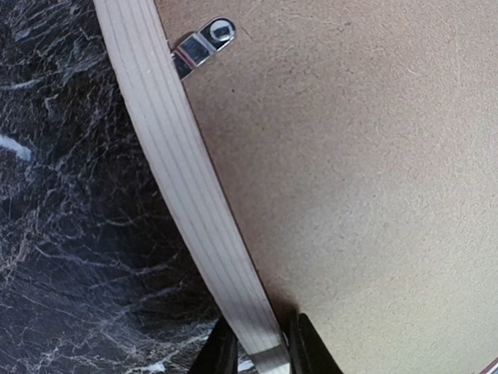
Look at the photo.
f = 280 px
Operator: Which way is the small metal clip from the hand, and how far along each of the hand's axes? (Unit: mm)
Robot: For the tool tip to get to the small metal clip, move it 15mm left, 94mm up and 24mm forward.
